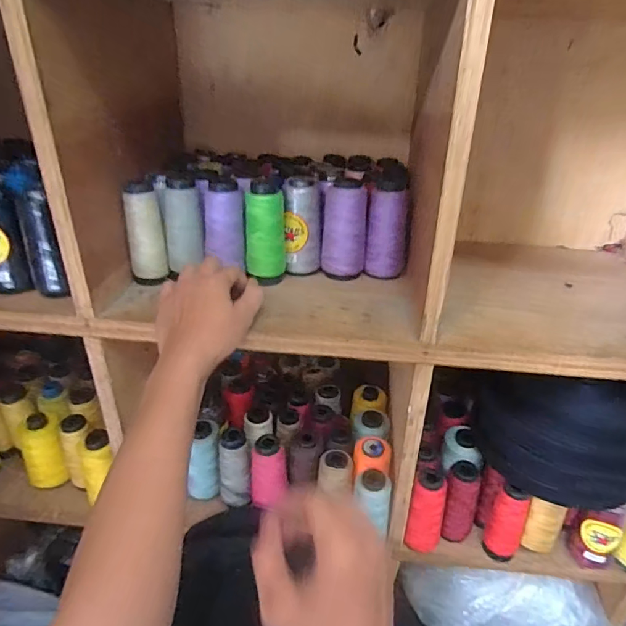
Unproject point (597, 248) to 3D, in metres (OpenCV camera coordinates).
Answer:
(0.428, -0.096, 0.668)

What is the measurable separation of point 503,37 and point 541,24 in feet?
0.152

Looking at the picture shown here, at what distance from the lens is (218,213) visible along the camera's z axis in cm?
49.5

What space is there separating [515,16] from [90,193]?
0.536 metres

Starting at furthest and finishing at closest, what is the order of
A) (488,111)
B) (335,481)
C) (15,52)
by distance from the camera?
(488,111)
(335,481)
(15,52)

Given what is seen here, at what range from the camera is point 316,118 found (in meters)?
0.648

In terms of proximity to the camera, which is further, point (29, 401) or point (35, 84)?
point (29, 401)

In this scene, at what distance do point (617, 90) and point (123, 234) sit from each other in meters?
0.647

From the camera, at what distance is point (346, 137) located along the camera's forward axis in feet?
2.155

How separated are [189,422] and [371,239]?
0.306 m

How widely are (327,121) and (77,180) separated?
36.6 cm

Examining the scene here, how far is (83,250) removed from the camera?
0.436m

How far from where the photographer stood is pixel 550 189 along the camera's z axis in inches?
25.75

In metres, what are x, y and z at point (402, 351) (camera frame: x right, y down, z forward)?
(0.088, 0.038, 0.442)

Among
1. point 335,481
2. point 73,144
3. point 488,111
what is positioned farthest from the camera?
point 488,111

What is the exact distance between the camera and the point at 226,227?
50.5 centimetres

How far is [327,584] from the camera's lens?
273 mm

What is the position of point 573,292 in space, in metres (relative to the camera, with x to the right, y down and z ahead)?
(0.314, -0.025, 0.538)

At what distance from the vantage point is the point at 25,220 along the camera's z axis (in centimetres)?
46.2

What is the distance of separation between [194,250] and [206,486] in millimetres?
329

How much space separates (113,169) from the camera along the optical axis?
471mm

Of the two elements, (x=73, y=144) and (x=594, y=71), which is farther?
(x=594, y=71)
